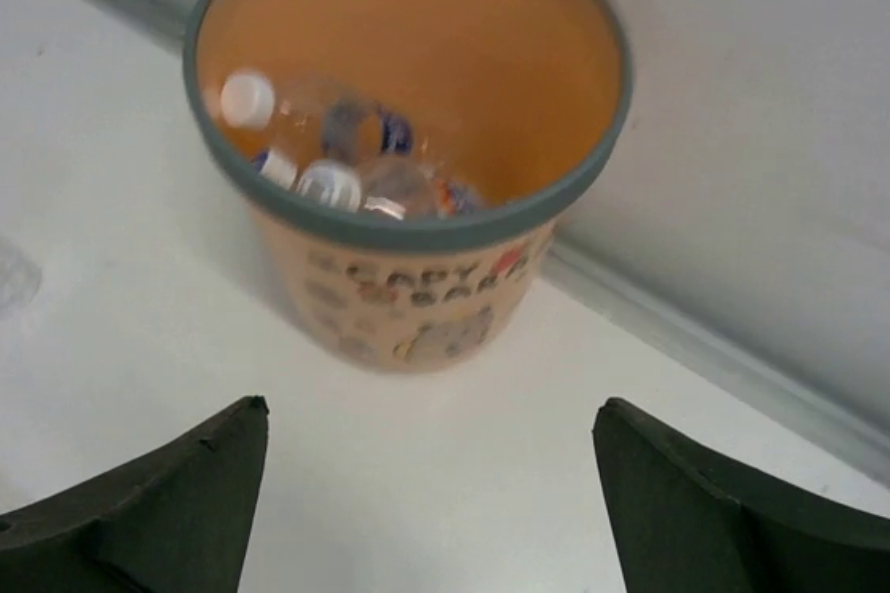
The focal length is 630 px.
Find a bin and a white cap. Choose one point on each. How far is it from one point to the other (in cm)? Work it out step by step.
Bin: pixel (471, 26), depth ≈ 43.3 cm
White cap: pixel (248, 93), depth ≈ 35.5 cm
Offset in the image plane ≈ 15.1 cm
Depth offset = 43.3 - 35.5 = 7.8 cm
Straight-line distance = sqrt(offset in the image plane^2 + depth offset^2) = sqrt(15.1^2 + 7.8^2) = 17.0 cm
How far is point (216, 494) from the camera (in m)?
0.112
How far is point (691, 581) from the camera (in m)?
0.095
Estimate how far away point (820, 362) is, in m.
0.545
